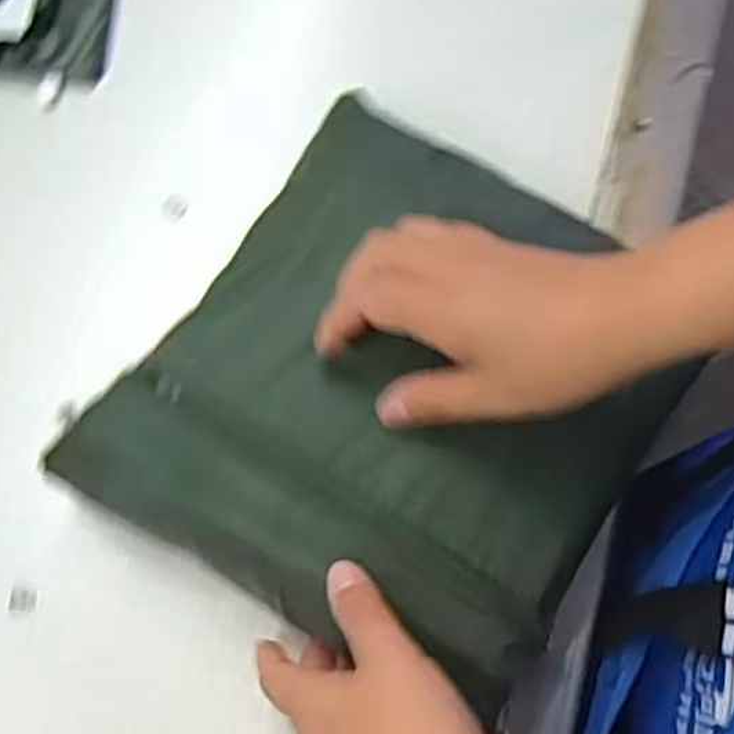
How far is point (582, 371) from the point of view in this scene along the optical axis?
0.35 meters

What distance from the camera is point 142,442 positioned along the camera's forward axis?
15.98 inches

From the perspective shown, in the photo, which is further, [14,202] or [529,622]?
[14,202]

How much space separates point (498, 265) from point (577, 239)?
11.6cm

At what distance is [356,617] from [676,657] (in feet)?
0.42

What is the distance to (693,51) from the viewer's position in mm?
586

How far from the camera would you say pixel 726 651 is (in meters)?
0.25

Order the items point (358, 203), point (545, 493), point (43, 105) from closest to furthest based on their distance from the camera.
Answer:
point (545, 493)
point (358, 203)
point (43, 105)

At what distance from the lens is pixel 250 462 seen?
39.5 centimetres

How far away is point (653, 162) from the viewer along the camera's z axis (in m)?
0.54

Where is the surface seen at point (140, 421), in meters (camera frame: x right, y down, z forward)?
(-0.110, 0.026, 0.408)

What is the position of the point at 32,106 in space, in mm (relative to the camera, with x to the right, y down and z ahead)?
(-216, -167, 550)

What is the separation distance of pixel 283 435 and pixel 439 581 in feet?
0.32

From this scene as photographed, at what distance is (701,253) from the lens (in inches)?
13.49

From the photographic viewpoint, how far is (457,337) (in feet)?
1.17

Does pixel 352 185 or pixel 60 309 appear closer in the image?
pixel 352 185

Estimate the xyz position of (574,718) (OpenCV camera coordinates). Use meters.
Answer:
(0.105, 0.179, 0.436)

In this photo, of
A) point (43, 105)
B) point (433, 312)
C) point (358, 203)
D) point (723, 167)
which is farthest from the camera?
point (723, 167)

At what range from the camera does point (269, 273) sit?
43.6 cm

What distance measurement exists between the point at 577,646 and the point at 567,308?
0.20 meters

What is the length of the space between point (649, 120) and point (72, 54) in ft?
1.21

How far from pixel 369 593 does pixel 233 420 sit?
0.347ft

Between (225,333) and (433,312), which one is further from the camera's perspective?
(225,333)
